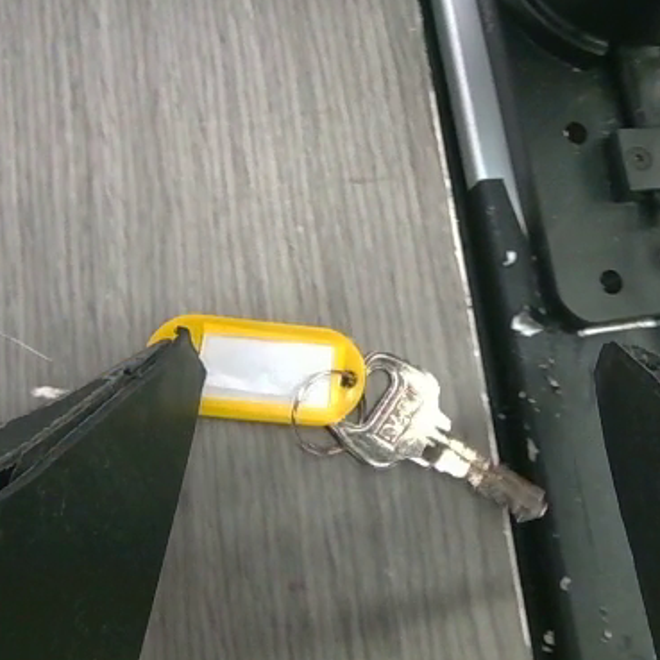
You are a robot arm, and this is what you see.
**Counting pixel columns from the left edge, does the small silver key at pixel (x=406, y=424) sit in a lower-numbered column than the yellow key at pixel (x=260, y=362)?**
no

**To set a cup at the far right of the pair in the image, next to which object should it go, the yellow key at pixel (x=260, y=362) or the small silver key at pixel (x=406, y=424)?**
the small silver key

